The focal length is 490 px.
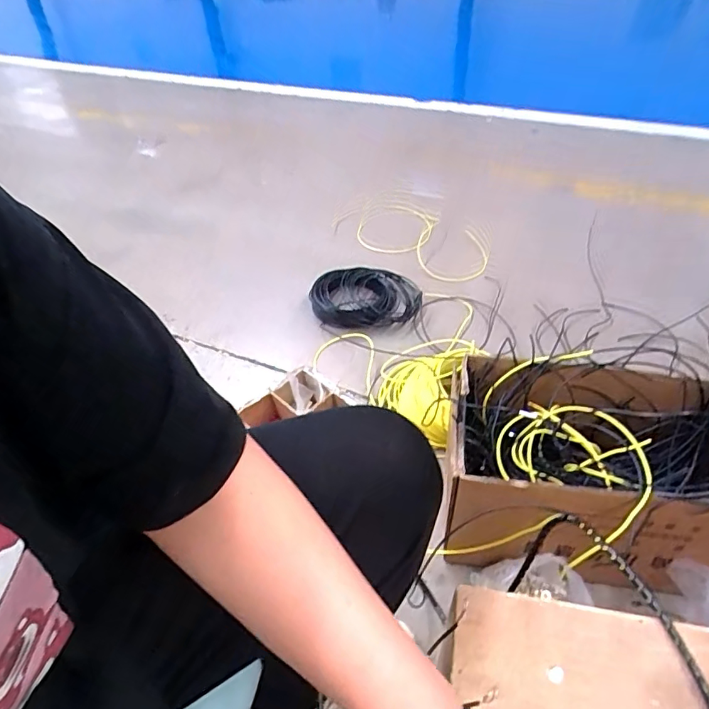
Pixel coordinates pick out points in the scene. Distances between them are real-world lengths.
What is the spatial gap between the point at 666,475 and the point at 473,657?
468 mm

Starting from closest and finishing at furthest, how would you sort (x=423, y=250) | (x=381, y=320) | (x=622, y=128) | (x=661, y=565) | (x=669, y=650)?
(x=669, y=650)
(x=661, y=565)
(x=381, y=320)
(x=423, y=250)
(x=622, y=128)

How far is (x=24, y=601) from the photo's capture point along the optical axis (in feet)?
0.681

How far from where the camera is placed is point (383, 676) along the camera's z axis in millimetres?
262

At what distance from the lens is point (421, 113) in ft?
6.602

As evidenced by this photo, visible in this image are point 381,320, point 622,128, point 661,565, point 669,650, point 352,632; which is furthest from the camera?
point 622,128

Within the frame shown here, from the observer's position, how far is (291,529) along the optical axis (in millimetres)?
298

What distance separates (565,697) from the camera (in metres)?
0.382

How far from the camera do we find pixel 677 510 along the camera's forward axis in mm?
563

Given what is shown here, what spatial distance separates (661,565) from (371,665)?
57.5 centimetres

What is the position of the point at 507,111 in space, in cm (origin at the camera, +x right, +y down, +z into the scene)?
(62.8, -99.7, 201.7)

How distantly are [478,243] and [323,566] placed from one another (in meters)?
1.232

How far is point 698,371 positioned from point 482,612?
1.607 ft

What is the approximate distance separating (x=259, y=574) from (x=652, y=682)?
0.332 m

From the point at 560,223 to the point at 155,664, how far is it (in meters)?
1.276

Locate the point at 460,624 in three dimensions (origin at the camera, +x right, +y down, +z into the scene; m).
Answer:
(0.091, 0.232, 0.421)

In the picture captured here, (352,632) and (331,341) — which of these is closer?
(352,632)

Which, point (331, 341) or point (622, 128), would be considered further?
point (622, 128)

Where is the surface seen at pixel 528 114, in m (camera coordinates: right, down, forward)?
(0.706, -0.974, 1.989)

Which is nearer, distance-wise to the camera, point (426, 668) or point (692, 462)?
point (426, 668)

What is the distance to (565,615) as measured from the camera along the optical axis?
1.383 ft

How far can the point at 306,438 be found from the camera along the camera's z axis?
0.399 metres

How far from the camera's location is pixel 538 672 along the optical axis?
0.395 meters
